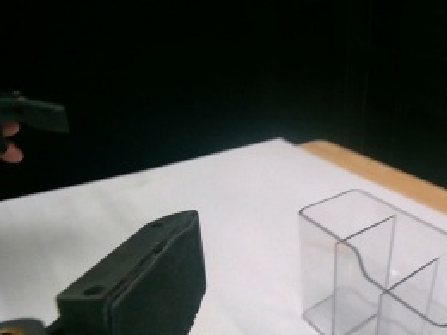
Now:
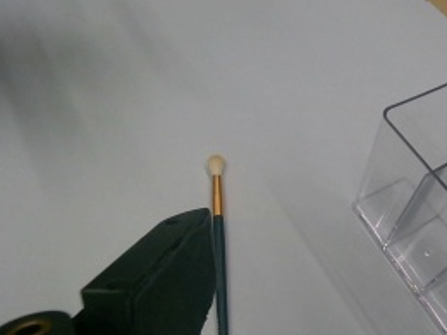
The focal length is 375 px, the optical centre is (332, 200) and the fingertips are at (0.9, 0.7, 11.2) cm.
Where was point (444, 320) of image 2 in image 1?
out of view
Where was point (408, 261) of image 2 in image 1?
out of view
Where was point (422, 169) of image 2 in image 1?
[333, 241]
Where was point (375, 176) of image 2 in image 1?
[316, 287]
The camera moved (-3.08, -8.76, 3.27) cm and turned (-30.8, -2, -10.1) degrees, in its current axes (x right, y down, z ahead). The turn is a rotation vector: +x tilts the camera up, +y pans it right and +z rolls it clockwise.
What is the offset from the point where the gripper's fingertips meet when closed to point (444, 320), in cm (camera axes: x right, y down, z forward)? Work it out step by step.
In image 1: out of view, so can't triangulate
Estimated depth: about 24.1 cm
Right of the camera = (x - centre x) * depth / focal length = (444 - 332) * 24.1 / 375 = 7.2 cm
Down from the camera = (y - centre y) * depth / focal length = (320 - 200) * 24.1 / 375 = 7.7 cm
From the fingertips = (right, down, depth) - fingertips = (7.2, 7.7, 24.1) - (0.9, 0.7, 11.2) = (6.3, 7.0, 12.9) cm
Between the fingers? no
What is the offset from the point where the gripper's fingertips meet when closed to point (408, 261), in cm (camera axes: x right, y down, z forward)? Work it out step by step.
In image 1: out of view, so can't triangulate
Estimated depth: about 25.0 cm
Right of the camera = (x - centre x) * depth / focal length = (408 - 332) * 25.0 / 375 = 5.1 cm
Down from the camera = (y - centre y) * depth / focal length = (261 - 200) * 25.0 / 375 = 4.1 cm
From the fingertips = (right, down, depth) - fingertips = (5.1, 4.1, 25.0) - (0.9, 0.7, 11.2) = (4.2, 3.4, 13.8) cm
Between the fingers? no
